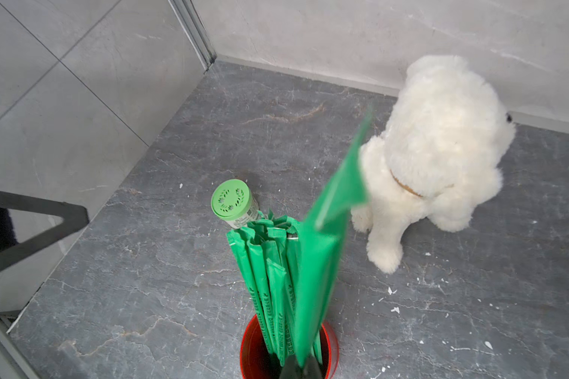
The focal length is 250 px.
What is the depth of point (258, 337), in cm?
28.5
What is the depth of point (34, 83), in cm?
43.7
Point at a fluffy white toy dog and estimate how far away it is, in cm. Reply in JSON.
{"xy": [429, 170], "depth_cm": 22.0}
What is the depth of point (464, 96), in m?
0.199
